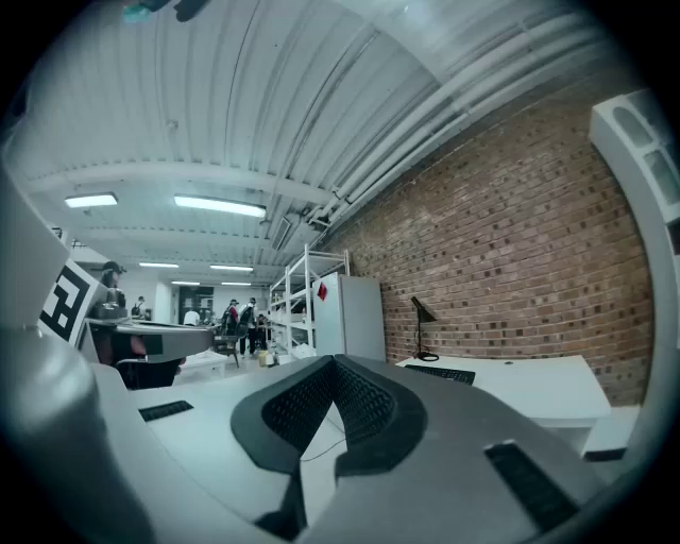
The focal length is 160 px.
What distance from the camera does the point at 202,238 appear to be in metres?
2.744

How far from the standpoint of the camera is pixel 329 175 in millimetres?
1902

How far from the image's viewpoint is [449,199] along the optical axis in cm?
108.3

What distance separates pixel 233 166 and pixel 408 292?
2.381 meters

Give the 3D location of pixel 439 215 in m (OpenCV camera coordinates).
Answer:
(0.842, -0.499, 1.170)

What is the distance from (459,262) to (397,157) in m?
1.079

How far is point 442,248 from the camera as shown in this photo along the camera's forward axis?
1153 millimetres

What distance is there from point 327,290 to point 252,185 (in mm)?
1540

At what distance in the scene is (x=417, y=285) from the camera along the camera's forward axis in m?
1.341

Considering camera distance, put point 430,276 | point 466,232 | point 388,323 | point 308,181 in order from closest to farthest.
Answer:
point 466,232 → point 430,276 → point 388,323 → point 308,181

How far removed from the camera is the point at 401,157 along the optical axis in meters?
1.248

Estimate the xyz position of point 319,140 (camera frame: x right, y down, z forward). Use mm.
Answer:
(-200, -1400, 1386)

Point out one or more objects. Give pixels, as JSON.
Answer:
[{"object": "desk", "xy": [521, 378]}]

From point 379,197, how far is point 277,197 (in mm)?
1457

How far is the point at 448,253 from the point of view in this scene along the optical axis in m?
1.109

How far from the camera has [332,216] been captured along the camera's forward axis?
7.095ft

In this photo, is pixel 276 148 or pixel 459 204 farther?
pixel 276 148

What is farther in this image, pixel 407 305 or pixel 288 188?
pixel 288 188
